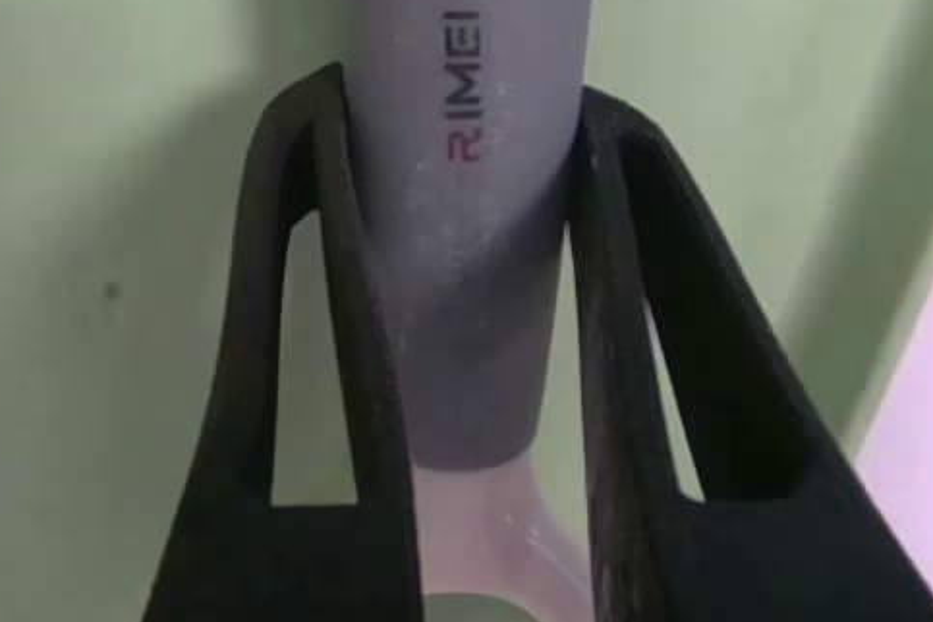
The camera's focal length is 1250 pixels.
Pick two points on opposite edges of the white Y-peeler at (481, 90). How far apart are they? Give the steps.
Actual span ≈ 2.5 cm
Edge pixels: (345, 88), (583, 92)
Span in pixels = √((583 − 345)² + (92 − 88)²) = 238 px
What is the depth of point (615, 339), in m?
0.110
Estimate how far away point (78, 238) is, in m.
0.139
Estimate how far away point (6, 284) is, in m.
0.140
